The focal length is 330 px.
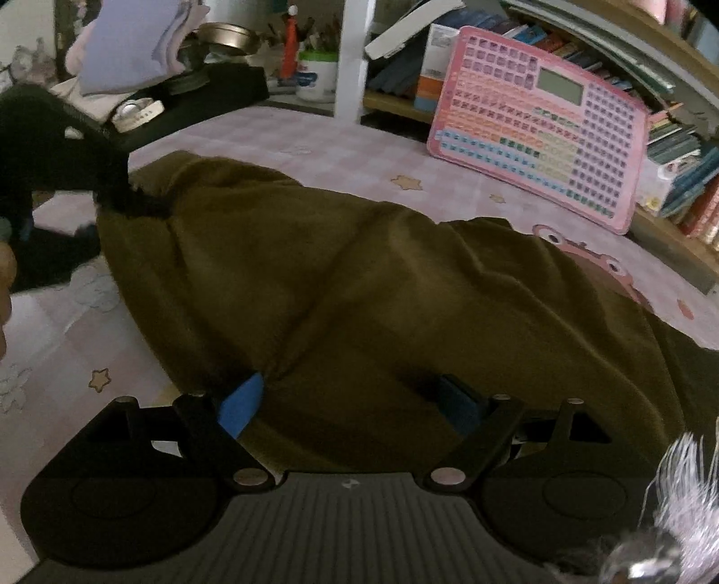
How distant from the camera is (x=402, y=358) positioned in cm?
14.6

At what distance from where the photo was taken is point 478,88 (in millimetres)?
356

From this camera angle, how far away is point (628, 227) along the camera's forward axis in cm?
33.9

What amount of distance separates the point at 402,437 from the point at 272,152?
348 mm

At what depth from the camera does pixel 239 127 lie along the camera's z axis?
426mm

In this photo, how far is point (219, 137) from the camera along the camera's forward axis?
0.40 m

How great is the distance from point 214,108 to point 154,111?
0.382ft

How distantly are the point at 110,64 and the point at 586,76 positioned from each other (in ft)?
2.31

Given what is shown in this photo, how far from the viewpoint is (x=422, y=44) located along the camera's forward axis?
39.3 cm

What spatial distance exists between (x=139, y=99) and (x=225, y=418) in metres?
0.53

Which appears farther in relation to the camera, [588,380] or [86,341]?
[86,341]

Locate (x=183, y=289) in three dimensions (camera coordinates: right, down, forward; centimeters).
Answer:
(-7.6, -0.4, 14.4)

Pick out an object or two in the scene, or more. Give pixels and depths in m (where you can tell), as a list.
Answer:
- bookshelf (665, 148)
- pen cup (315, 72): 0.497 m
- pink toy keyboard tablet (539, 121): 0.345 m
- watch (139, 110): 0.371 m
- pink checked mat (315, 148): 0.379 m
- olive-brown fleece garment (360, 279)

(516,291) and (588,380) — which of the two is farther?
(516,291)

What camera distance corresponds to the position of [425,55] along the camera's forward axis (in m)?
0.38

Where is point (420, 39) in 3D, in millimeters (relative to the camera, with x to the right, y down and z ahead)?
(110, -391, 385)

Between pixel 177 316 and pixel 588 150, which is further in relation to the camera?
pixel 588 150

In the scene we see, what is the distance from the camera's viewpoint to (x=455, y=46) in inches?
13.54
